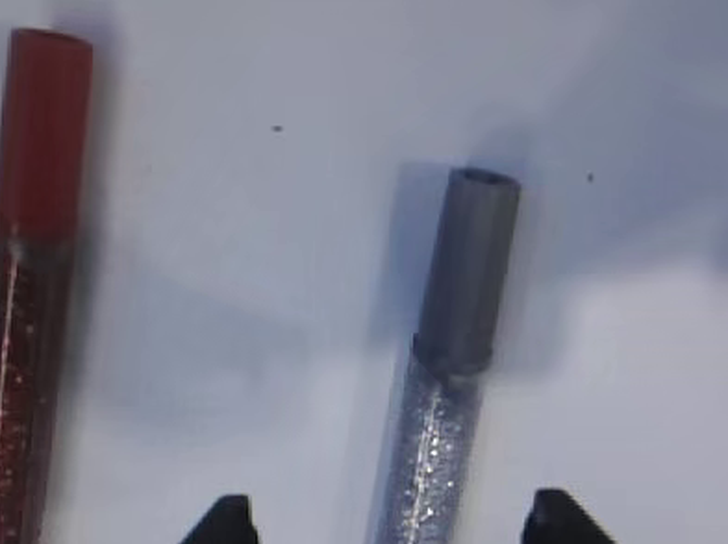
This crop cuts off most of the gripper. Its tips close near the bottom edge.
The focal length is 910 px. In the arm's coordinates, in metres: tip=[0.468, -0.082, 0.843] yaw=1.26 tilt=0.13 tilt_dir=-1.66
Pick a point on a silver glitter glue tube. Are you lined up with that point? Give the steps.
Silver glitter glue tube: at (430, 476)
Spot straight below the gripper: (409, 376)
Offset right in the picture ≈ 0.005 m
Offset up in the picture ≈ -0.017 m
Picture right, in the arm's axes = (cos(yaw), sin(yaw)) = (cos(1.26), sin(1.26)) = (0.306, 0.952)
Picture up, in the arm's axes = (-sin(yaw), cos(yaw)) = (-0.952, 0.306)
Move = offset right × picture right + offset up × picture up = 0.005 × (0.306, 0.952) + (-0.017) × (-0.952, 0.306) = (0.018, 0.000) m
New position = tip + move = (0.468, -0.082) + (0.018, 0.000) = (0.486, -0.082) m
Length of the move = √(0.018² + 0.000²) = 0.018 m
Lined up (within 0.02 m)? 0.018 < 0.02, so yes
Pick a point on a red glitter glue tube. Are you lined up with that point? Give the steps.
Red glitter glue tube: at (21, 345)
Spot straight below the gripper: (409, 376)
Offset right in the picture ≈ -0.067 m
Offset up in the picture ≈ 0.004 m
Picture right, in the arm's axes = (cos(yaw), sin(yaw)) = (cos(1.26), sin(1.26)) = (0.306, 0.952)
Picture up, in the arm's axes = (-sin(yaw), cos(yaw)) = (-0.952, 0.306)
Move = offset right × picture right + offset up × picture up = -0.067 × (0.306, 0.952) + 0.004 × (-0.952, 0.306) = (-0.024, -0.063) m
New position = tip + move = (0.468, -0.082) + (-0.024, -0.063) = (0.444, -0.145) m
Length of the move = √((-0.024)² + (-0.063)²) = 0.067 m
Lined up (within 0.02 m)? 0.067 ≥ 0.02, so no
